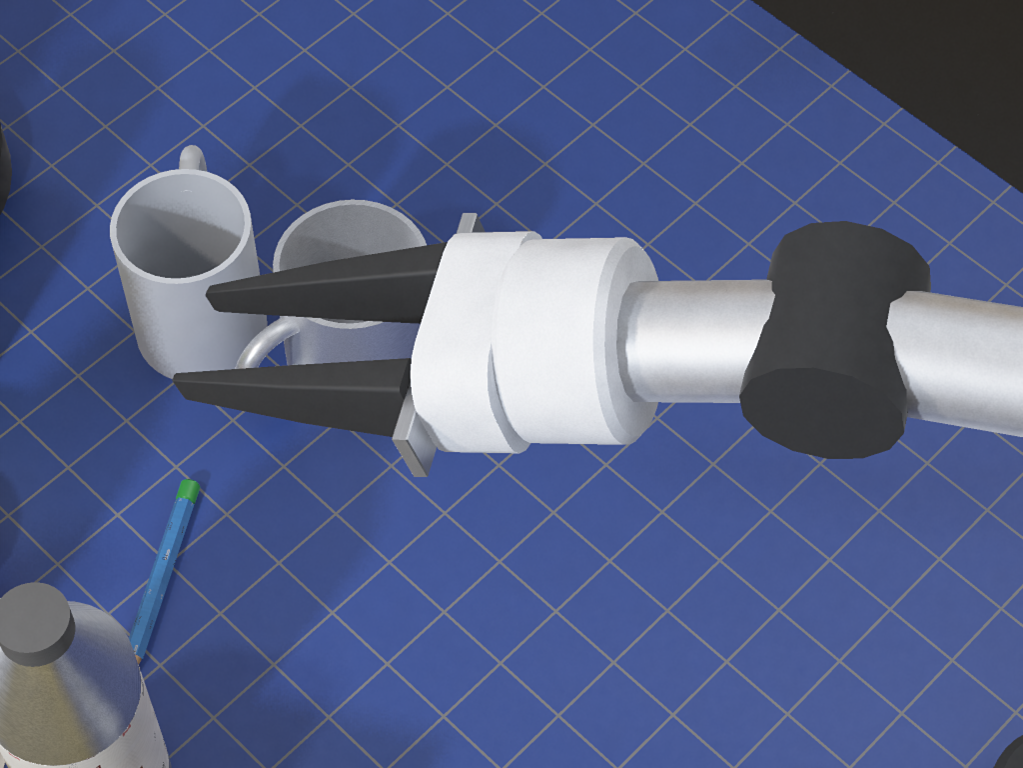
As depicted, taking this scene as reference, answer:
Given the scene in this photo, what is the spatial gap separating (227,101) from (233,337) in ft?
0.58

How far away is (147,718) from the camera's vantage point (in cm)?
91.8

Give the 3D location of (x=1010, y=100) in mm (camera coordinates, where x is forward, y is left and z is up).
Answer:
(2061, -474, 269)

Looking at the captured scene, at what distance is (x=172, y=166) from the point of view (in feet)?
3.85

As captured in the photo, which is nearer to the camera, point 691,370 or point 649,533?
point 691,370

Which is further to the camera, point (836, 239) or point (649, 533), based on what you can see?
point (649, 533)

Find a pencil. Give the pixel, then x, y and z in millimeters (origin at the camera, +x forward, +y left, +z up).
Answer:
[163, 567], at (1037, 166, -88)

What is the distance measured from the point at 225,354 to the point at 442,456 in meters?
0.12

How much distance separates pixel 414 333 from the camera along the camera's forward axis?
3.467 ft

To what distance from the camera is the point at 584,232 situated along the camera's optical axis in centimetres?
115.3

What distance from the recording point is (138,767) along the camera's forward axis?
3.038ft

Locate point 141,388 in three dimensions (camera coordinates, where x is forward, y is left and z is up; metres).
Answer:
(1.100, 0.188, -0.002)

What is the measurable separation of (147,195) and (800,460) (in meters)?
0.35

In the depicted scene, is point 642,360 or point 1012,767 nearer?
point 642,360

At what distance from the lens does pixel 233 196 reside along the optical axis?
105.5cm

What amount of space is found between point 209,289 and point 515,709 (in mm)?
293

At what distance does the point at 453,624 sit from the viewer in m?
1.03

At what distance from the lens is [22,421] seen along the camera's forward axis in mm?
1089
